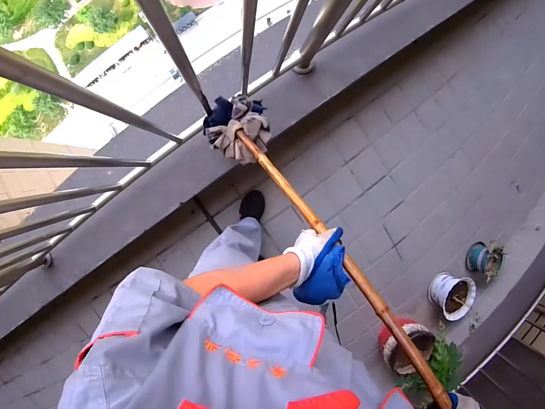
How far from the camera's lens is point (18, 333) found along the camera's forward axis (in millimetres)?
1228

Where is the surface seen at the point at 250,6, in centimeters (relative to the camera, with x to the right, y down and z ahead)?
(-2.0, -26.7, 35.7)

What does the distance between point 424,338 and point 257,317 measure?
1.30 metres

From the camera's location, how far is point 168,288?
0.33 metres

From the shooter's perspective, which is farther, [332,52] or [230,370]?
[332,52]

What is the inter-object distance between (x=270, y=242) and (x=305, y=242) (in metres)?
0.81

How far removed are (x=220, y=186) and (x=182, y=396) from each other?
3.737 feet

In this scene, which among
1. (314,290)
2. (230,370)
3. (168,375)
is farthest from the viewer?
(314,290)

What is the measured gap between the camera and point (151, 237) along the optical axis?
1.28 metres

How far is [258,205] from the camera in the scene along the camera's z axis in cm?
130.5

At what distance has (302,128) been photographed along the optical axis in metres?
1.32

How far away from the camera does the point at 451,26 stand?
1.22 m

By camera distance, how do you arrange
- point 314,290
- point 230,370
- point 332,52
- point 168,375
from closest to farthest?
point 168,375 → point 230,370 → point 314,290 → point 332,52

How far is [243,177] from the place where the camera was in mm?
1292

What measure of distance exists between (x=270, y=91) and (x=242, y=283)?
28.34 inches

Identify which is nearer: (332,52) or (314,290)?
(314,290)

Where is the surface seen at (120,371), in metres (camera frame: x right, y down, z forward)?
(-0.099, 0.118, 0.173)

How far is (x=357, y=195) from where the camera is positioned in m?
1.35

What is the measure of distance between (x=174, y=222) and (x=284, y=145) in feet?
1.93

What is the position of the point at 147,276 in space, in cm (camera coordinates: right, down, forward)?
(-14.7, 8.8, 34.0)

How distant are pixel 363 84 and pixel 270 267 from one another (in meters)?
1.08

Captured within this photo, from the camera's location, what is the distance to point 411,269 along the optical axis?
1.42 metres
